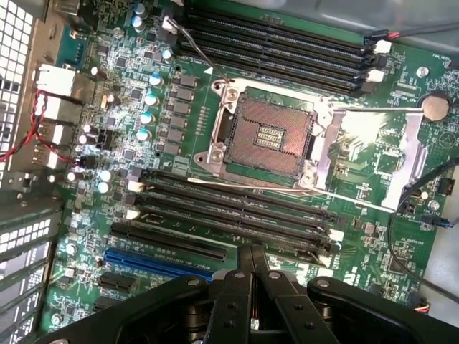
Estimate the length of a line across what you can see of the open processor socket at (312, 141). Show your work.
Physical size ≈ 7.2 cm
Opposite edges: (303, 190), (321, 95)
Size in pixels = √((321 − 303)² + (190 − 95)²) = 97 px
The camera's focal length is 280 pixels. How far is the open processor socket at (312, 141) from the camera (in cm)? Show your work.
Depth = focal length × physical size / size in pixels = 280 × 7.2 / 97 = 20.8 cm
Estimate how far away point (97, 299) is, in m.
0.217
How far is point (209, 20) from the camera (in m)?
0.206
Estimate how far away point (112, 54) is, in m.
0.212
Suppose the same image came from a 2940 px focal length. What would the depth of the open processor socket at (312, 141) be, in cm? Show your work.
Depth = focal length × physical size / size in pixels = 2940 × 7.2 / 97 = 218.2 cm
